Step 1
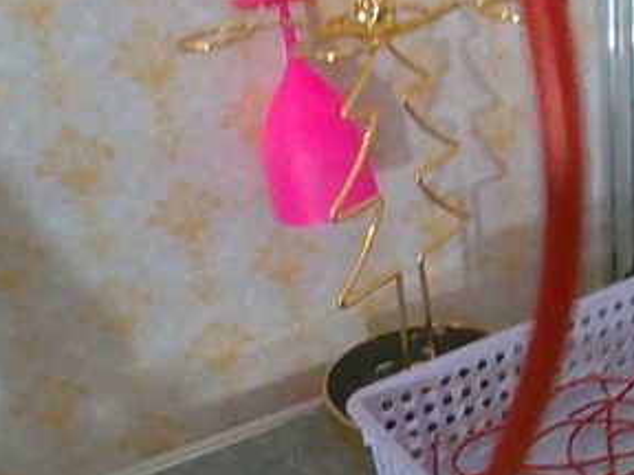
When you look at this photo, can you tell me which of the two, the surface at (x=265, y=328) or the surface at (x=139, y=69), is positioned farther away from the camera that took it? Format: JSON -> {"estimate": "surface at (x=265, y=328)"}
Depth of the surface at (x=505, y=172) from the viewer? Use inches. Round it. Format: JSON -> {"estimate_in": 30}
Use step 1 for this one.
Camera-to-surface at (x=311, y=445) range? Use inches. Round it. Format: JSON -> {"estimate_in": 25}
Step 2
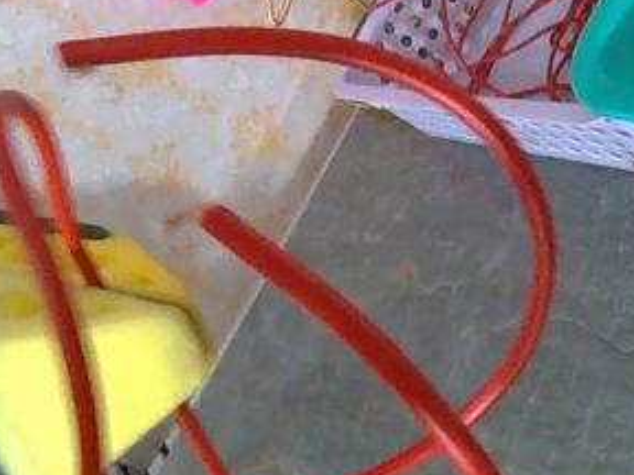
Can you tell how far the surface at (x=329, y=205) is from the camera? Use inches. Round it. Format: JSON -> {"estimate_in": 26}
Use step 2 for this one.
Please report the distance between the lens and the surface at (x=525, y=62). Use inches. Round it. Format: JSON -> {"estimate_in": 21}
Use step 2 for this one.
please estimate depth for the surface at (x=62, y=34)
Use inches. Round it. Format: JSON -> {"estimate_in": 27}
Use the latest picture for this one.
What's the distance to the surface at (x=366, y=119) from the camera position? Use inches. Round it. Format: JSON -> {"estimate_in": 27}
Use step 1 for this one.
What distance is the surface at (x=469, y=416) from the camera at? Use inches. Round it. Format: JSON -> {"estimate_in": 23}
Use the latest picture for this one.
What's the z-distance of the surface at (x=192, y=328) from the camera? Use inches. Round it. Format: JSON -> {"estimate_in": 6}
